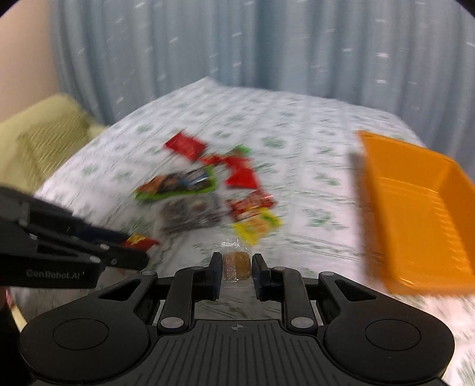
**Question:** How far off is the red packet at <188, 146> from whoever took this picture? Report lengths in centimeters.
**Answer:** About 34.7 cm from the camera.

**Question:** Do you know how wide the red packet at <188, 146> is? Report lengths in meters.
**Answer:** My estimate is 0.034 m.

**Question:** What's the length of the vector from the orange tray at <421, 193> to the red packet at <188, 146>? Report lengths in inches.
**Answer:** Close to 15.7 in.

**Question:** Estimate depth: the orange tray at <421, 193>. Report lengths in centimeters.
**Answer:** It's 27.7 cm away.

